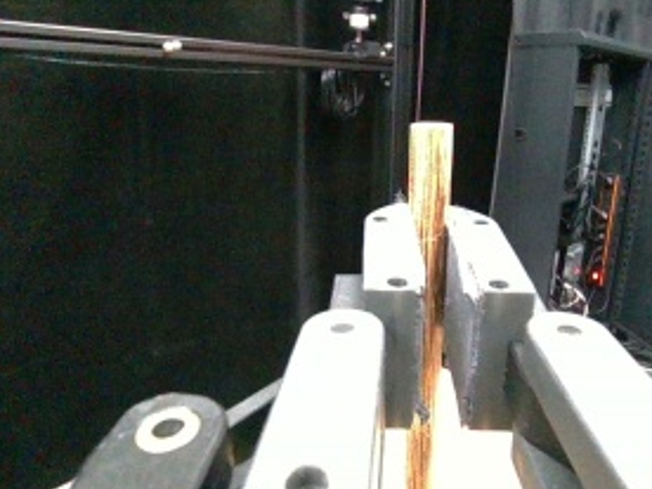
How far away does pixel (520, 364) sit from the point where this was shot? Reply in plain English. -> The range from the camera to pixel (520, 364) is 2.9 in.
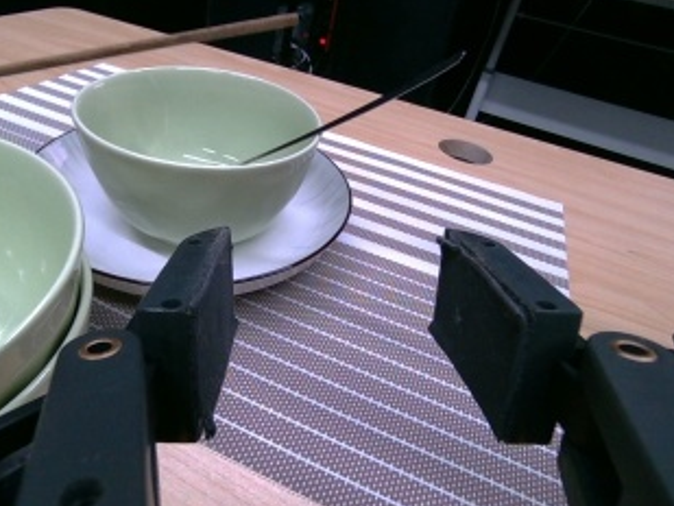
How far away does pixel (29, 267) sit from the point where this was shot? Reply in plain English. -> The range from the camera to pixel (29, 267) is 6.1 in.
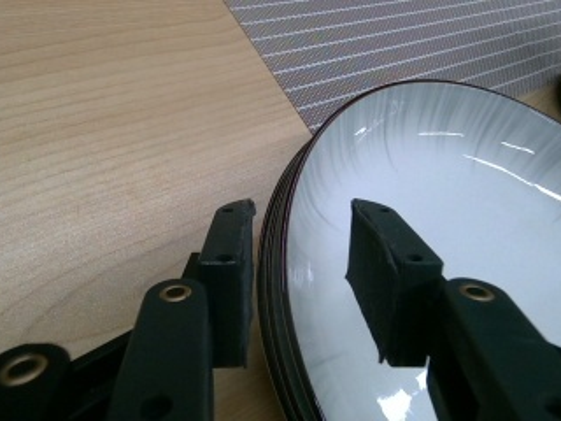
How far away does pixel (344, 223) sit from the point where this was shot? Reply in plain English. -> The range from the camera to pixel (344, 223) is 5.9 in.
